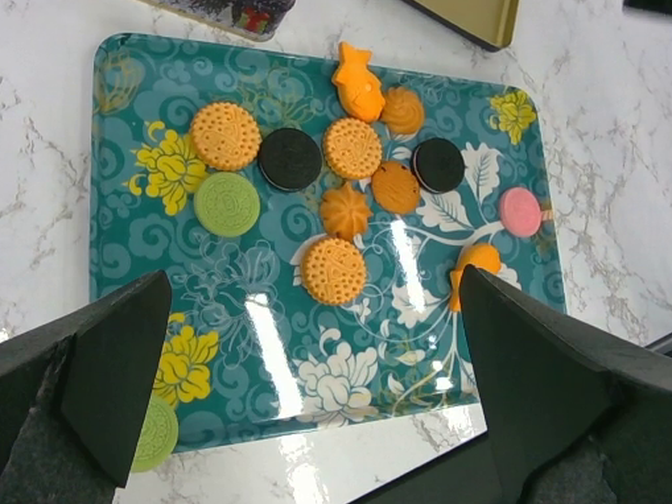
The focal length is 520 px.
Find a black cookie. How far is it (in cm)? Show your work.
Pixel: (288, 157)
Edges: (267, 136), (312, 182)
Span in pixels = √((312 − 267)² + (182 − 136)²) = 64 px
Actual span ≈ 4.6 cm
Depth = focal length × actual span ÷ span in pixels = 520 × 4.6 ÷ 64 = 37.4 cm
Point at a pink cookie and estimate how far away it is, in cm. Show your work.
Pixel: (519, 210)
Edges: (508, 189), (531, 236)
Span in pixels = √((531 − 508)² + (236 − 189)²) = 52 px
Actual span ≈ 4.5 cm
Depth = focal length × actual span ÷ span in pixels = 520 × 4.5 ÷ 52 = 45.0 cm
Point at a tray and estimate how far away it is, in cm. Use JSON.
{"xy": [262, 362], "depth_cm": 34.4}
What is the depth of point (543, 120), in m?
0.501
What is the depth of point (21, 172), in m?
0.312
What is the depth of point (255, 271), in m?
0.354
